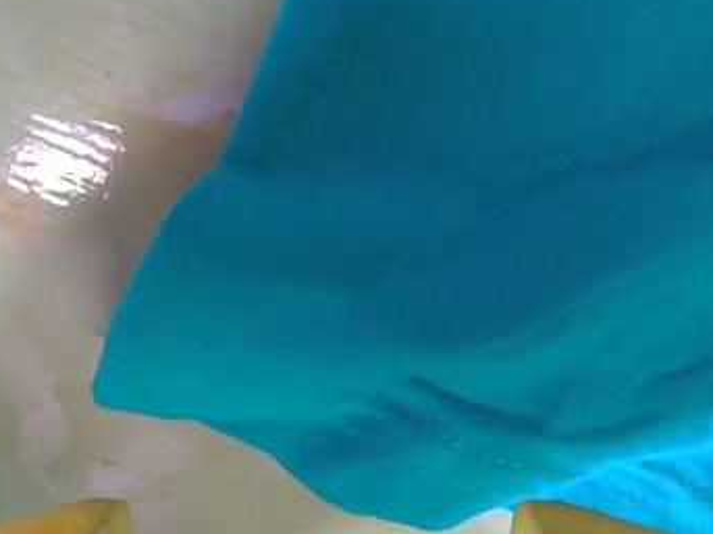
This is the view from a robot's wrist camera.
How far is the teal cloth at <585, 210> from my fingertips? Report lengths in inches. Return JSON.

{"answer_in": 2.3}

